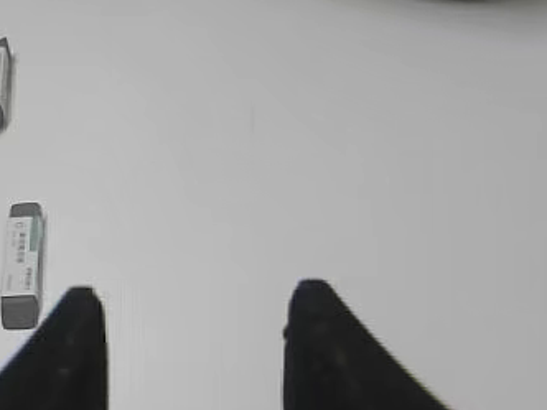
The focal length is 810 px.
Prompt: To pick up the eraser, how wide is it across?
Response: 1.8 centimeters.

